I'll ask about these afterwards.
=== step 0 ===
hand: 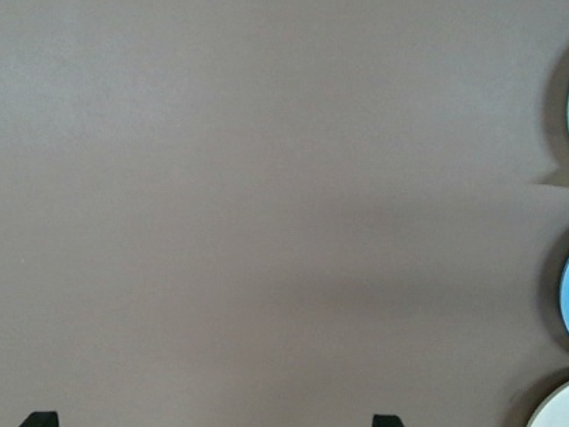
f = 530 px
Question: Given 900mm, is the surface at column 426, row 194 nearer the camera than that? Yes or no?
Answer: yes

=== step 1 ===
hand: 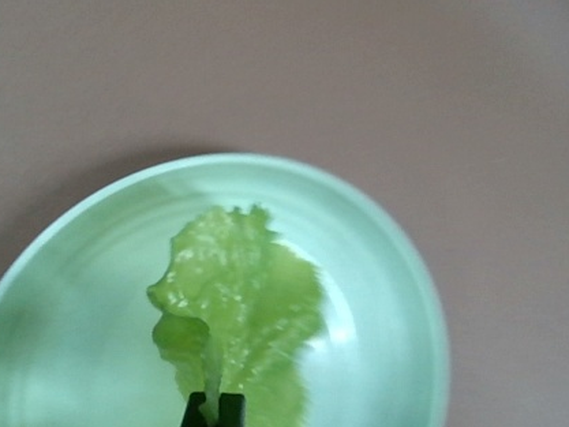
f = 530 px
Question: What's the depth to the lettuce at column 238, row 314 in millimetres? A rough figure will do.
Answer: 180

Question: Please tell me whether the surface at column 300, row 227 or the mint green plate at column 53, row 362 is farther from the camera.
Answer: surface at column 300, row 227

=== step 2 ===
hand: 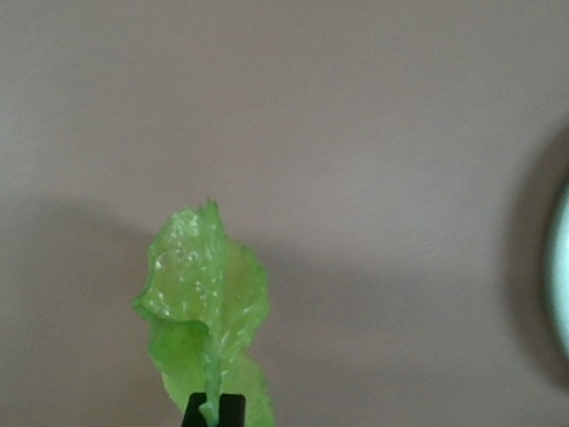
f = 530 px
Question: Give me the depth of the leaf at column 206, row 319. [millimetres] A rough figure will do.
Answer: 164

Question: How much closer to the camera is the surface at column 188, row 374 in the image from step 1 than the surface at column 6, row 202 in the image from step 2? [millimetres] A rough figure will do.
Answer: 65

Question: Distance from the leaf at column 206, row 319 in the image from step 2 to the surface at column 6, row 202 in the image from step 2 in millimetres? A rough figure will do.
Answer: 142

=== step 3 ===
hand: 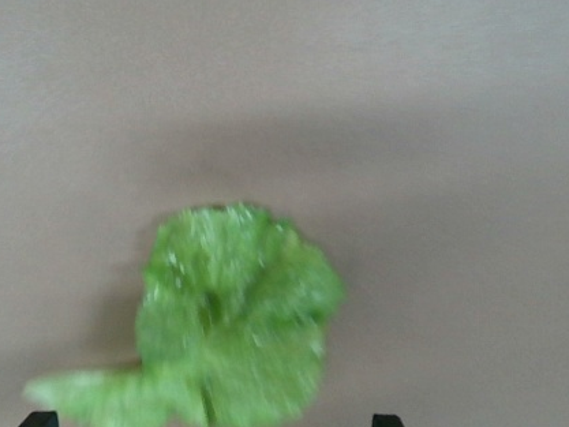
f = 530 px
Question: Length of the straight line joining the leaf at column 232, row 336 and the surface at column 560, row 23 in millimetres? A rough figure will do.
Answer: 248

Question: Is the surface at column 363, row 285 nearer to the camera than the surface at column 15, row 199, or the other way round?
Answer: surface at column 15, row 199

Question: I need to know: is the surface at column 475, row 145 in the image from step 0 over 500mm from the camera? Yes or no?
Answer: yes

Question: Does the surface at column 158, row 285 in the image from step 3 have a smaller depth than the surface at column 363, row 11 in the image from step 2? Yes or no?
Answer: yes

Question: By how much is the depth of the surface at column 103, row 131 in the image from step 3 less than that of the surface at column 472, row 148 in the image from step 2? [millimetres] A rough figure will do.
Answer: 66

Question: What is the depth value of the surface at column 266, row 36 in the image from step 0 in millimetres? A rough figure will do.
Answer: 581

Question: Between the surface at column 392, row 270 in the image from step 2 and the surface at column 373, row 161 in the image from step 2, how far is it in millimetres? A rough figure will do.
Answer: 63

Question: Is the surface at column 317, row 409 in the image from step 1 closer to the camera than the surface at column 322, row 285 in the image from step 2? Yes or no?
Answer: yes

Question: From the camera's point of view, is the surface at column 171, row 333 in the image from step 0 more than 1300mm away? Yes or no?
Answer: no

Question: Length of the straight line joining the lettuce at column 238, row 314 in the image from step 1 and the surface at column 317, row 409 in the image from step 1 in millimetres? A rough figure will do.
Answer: 87

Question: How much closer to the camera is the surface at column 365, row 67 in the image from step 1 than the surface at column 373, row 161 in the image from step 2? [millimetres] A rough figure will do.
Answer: 51

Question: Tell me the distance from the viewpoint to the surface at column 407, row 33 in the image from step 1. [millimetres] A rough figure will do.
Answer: 257

